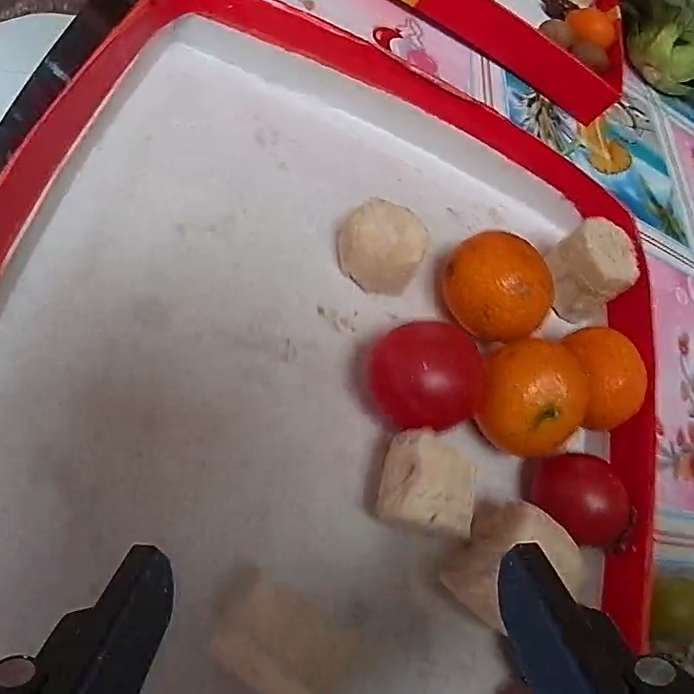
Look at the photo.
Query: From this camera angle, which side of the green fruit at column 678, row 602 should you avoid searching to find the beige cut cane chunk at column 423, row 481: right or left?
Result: Right
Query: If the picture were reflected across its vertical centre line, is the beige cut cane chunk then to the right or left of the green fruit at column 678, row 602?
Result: Right
